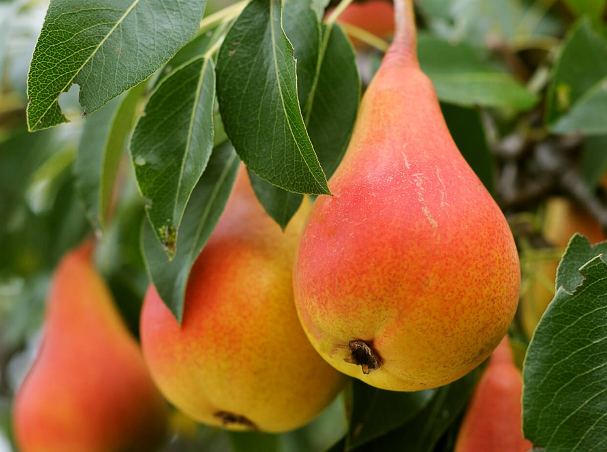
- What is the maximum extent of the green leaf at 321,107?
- Probably 6.6 centimetres.
